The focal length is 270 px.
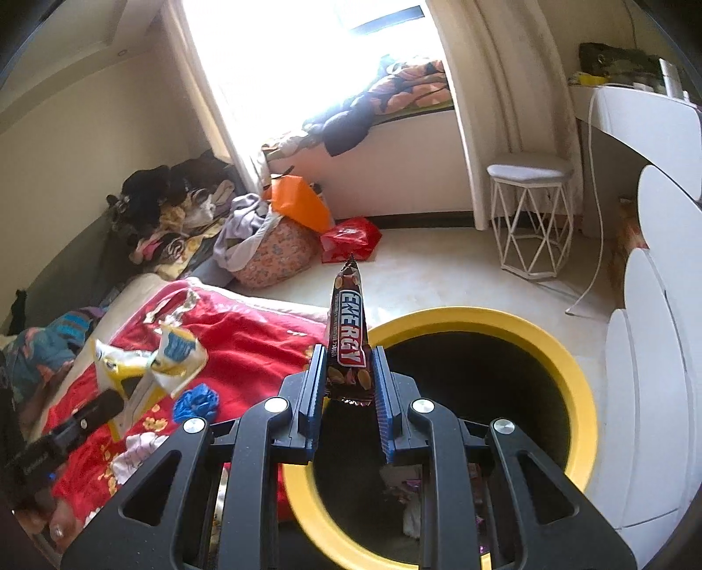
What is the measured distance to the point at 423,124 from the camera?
3.642 feet

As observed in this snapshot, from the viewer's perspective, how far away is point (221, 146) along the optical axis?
1.617m

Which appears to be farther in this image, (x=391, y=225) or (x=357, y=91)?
(x=391, y=225)

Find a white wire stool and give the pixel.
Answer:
(529, 219)

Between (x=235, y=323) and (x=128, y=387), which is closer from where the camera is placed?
(x=128, y=387)

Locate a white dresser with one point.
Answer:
[650, 351]

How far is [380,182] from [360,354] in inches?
59.44

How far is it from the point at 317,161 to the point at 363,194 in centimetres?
36.5

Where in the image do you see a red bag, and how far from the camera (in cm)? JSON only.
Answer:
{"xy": [351, 239], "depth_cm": 150.3}

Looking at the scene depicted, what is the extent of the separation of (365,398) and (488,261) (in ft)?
3.890

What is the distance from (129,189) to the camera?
4.370 ft

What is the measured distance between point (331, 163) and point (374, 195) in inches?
12.97

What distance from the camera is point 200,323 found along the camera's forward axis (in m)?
0.442

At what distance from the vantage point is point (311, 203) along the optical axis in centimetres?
154.2

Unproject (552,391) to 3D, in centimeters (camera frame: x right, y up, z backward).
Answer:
(18.8, -9.6, -18.2)

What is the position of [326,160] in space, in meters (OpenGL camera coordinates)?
(-0.139, 0.783, -1.529)

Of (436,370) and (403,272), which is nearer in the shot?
(436,370)

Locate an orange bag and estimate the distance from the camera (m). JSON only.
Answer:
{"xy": [299, 202], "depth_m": 1.496}

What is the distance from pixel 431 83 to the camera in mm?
946

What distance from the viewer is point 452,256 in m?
1.231

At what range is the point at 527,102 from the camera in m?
0.716
